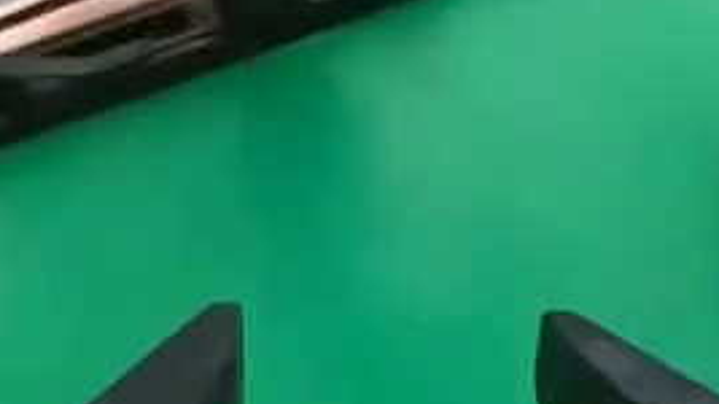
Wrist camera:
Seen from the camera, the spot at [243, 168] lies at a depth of 42 centimeters.
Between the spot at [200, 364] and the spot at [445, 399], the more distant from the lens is the spot at [445, 399].
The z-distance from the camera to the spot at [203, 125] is 45 centimeters.
